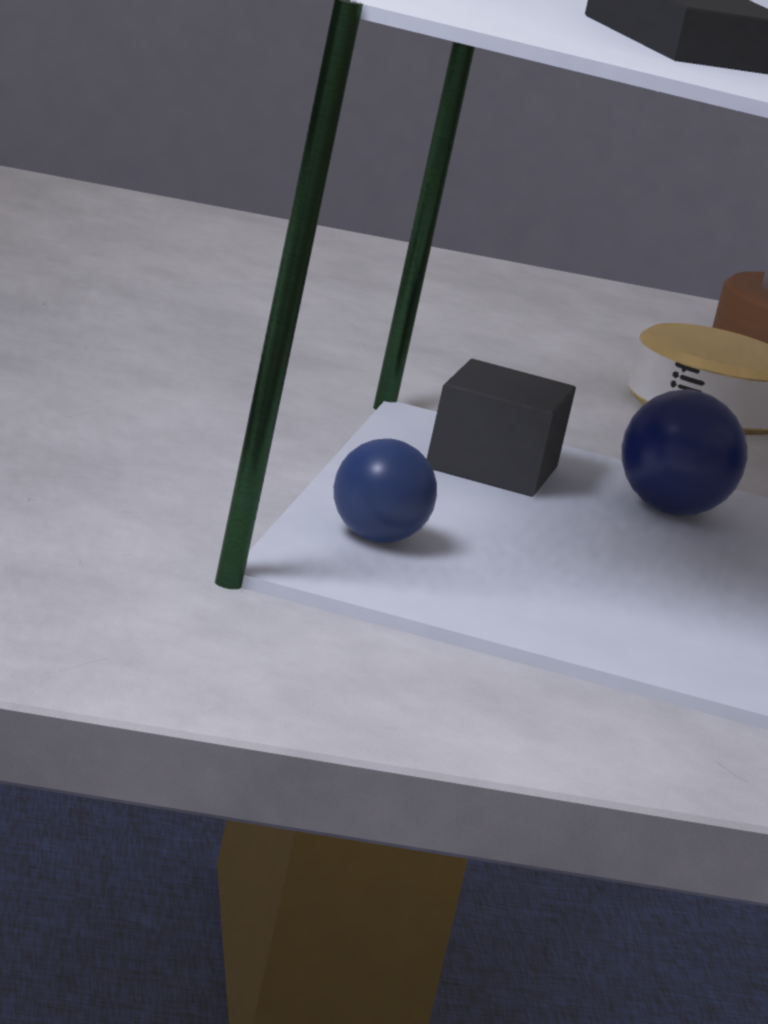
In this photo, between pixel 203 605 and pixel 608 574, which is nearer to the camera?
pixel 203 605

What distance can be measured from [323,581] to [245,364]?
32.2 centimetres

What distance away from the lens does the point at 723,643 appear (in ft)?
4.242

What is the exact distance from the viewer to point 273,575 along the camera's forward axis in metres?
1.256

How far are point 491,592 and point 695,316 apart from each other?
2.019 ft

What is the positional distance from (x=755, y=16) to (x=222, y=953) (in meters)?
2.003

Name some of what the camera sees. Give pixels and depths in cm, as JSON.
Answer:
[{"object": "ball", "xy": [385, 490], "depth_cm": 129.9}]

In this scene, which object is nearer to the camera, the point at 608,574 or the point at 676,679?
the point at 676,679

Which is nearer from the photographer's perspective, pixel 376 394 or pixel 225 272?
pixel 376 394

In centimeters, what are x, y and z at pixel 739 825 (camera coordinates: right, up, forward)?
(12.5, -11.0, 112.5)

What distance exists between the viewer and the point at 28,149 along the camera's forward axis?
5.588 m

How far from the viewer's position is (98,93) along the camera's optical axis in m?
5.497

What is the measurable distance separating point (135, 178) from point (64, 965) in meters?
2.675

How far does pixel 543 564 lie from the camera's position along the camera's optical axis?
1.342 m

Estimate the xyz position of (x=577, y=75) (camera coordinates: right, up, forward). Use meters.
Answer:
(0.304, 0.686, 5.045)

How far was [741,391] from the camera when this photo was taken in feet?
5.326

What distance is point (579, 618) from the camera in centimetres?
128.5

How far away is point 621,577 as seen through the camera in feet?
4.422
